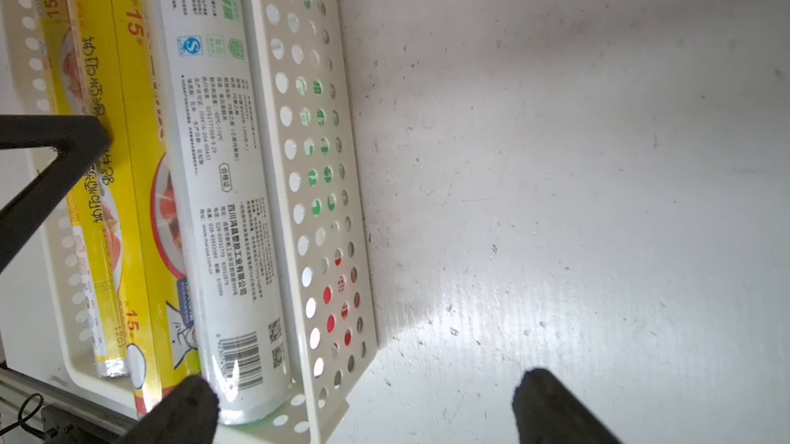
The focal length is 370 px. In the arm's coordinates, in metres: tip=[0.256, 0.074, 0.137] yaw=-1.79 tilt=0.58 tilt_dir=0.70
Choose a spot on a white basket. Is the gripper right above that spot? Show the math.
White basket: pixel (285, 438)
Spot straight below the gripper: (463, 257)
Gap right in the picture ≈ -0.070 m
Gap up in the picture ≈ -0.080 m
Picture right, in the arm's axes = (cos(yaw), sin(yaw)) = (cos(-1.79), sin(-1.79)) = (-0.217, -0.976)
Picture up, in the arm's axes = (-sin(yaw), cos(yaw)) = (0.976, -0.217)
Move = gap right * picture right + gap up * picture up = -0.070 * (-0.217, -0.976) + (-0.080) * (0.976, -0.217) = (-0.063, 0.086) m
Target = tip + move = (0.256, 0.074) + (-0.063, 0.086) = (0.193, 0.160) m
Distance to move = sqrt((-0.063)^2 + 0.086^2) = 0.107 m
Lined up (within 0.02 m)? 0.107 >= 0.02, so no
